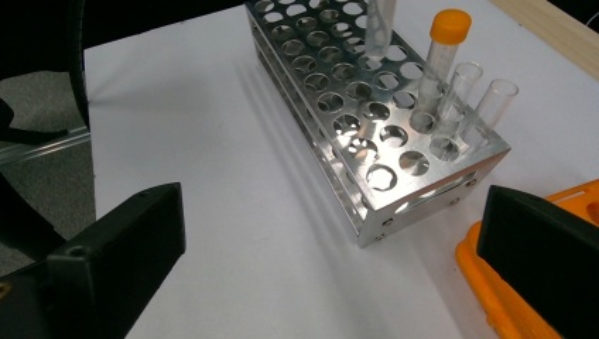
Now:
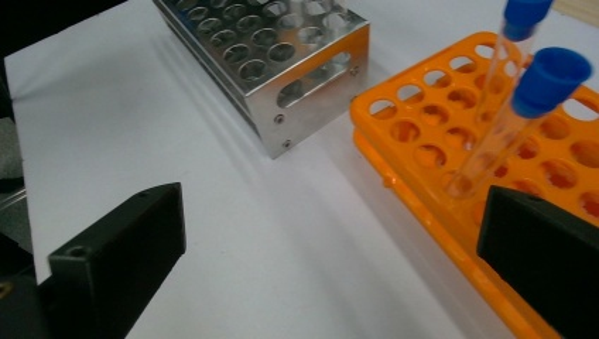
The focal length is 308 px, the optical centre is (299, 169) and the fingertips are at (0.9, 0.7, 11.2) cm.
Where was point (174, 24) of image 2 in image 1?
[270, 61]
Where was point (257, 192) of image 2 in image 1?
[342, 283]
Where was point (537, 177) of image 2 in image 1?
out of view
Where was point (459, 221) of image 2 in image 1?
out of view
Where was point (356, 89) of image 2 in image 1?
[463, 196]
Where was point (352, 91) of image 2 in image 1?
[458, 195]
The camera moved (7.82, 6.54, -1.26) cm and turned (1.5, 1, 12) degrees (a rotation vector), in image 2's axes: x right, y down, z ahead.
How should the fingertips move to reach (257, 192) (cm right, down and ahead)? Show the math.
Same point in image 1: (342, 283)
Lens distortion: small
With the camera's turn undone = (342, 283) rotated by (-1.5, -1, -12) degrees = (361, 281)
Disparity in x = 361 − 257 = 104 px
Pixels from centre = 361 − 299 = 62 px
Depth = (focal length × move right − pixels from centre × move ahead) ÷ disparity = (308 × 7.82 − 62 × (-1.26)) ÷ 104 = (2408.56 − (-78.12)) ÷ 104 = 2486.68 ÷ 104 = 23.9 cm
Right of the camera = (x − centre x) × depth ÷ focal length = (257 − 299) × 23.9 ÷ 308 = -3.3 cm
Down from the camera = (y − centre y) × depth ÷ focal length = (192 − 169) × 23.9 ÷ 308 = 1.8 cm
Offset = (right, down, depth) − fingertips = (-3.3, 1.8, 23.9) − (0.9, 0.7, 11.2) = (-4.2, 1.1, 12.7) cm
Between the fingers? no
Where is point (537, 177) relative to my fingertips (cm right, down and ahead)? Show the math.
Same point in image 1: out of view, so can't triangulate
Depth ≈ 16.1 cm
Right of the camera ≈ 12.6 cm
Down from the camera ≈ 0.4 cm
Offset = (right, down, depth) − fingertips = (12.6, 0.4, 16.1) − (0.9, 0.7, 11.2) = (11.7, -0.3, 4.9) cm
Between the fingers? no
